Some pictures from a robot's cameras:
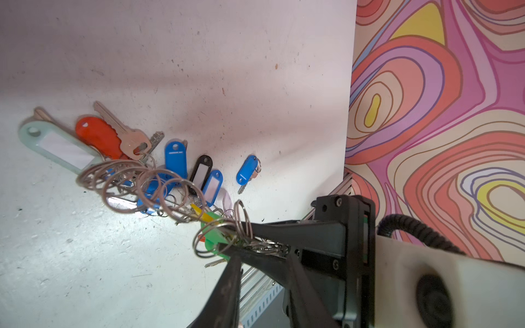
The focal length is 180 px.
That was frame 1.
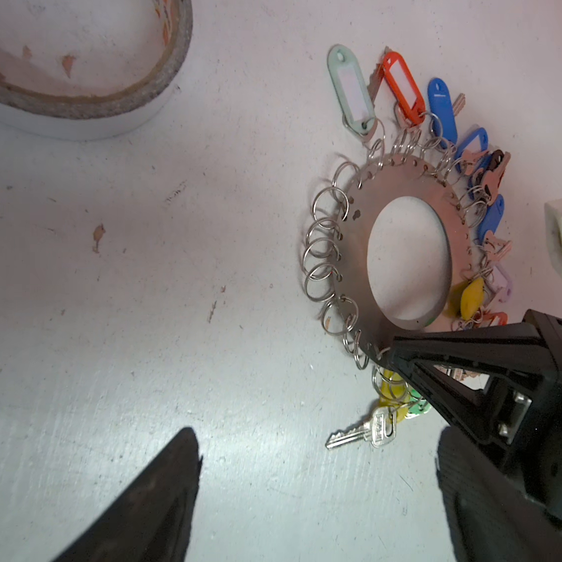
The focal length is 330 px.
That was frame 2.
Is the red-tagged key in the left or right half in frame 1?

left

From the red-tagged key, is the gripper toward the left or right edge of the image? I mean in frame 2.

left

